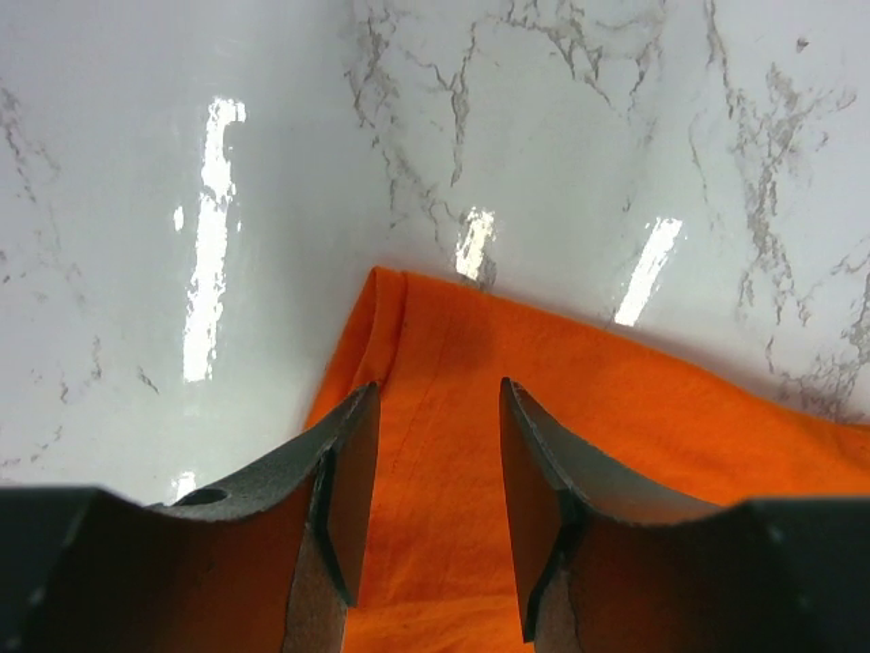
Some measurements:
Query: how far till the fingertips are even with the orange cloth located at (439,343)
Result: 1.7 centimetres ahead.
